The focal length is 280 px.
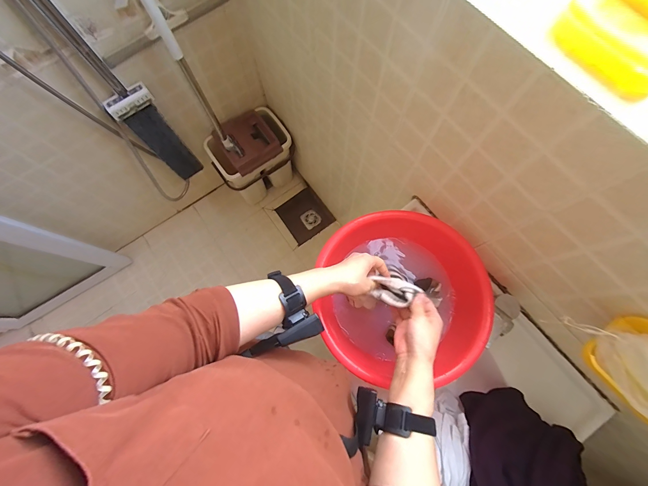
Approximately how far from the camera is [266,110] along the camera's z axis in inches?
46.77

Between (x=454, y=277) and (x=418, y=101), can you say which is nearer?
(x=418, y=101)

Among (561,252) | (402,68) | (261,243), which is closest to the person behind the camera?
(561,252)

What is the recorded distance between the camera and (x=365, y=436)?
1.305ft

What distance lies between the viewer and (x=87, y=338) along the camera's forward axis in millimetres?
242

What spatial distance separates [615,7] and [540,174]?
0.184 metres

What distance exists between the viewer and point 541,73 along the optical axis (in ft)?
1.065

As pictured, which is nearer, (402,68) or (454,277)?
(402,68)

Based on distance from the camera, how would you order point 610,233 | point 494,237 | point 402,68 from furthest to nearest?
point 494,237, point 402,68, point 610,233

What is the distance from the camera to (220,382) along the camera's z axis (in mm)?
288

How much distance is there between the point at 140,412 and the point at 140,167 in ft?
3.663

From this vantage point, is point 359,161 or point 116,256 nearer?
point 359,161

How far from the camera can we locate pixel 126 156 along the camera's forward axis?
3.306 ft

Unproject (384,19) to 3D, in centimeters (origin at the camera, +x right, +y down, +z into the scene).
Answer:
(9.8, -36.3, 45.5)

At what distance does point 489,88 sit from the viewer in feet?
1.243

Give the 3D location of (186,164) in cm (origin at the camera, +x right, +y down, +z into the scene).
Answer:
(-56.8, -32.5, 115.9)

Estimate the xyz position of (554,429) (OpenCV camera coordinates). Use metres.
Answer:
(0.412, 0.334, 0.502)

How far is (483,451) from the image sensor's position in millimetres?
507

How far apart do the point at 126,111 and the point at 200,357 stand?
2.805ft

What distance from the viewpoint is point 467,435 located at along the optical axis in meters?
0.563

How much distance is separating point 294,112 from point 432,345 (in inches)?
36.28

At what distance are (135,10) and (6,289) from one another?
1.172 meters

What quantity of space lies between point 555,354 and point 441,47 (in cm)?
65.1
